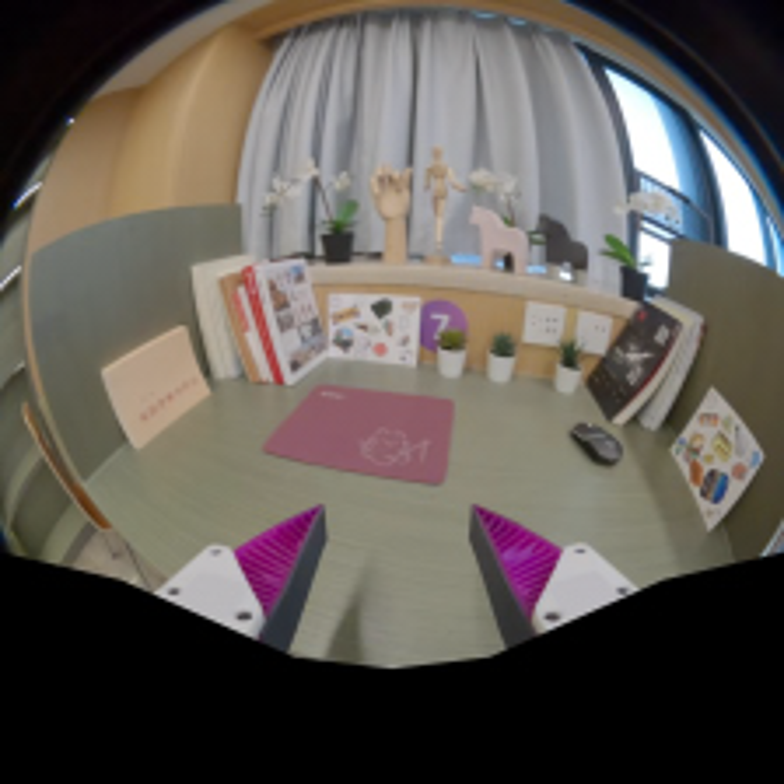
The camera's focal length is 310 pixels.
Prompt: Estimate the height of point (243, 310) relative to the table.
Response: 15.6 cm

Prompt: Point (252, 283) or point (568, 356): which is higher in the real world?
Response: point (252, 283)

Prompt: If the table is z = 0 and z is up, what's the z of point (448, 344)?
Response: 6.8 cm

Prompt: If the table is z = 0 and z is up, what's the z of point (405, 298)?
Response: 14.6 cm

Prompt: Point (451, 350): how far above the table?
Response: 5.5 cm

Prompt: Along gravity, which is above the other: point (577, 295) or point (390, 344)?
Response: point (577, 295)

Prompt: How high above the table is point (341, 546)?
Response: 0.0 cm

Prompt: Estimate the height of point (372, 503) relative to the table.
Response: 0.0 cm

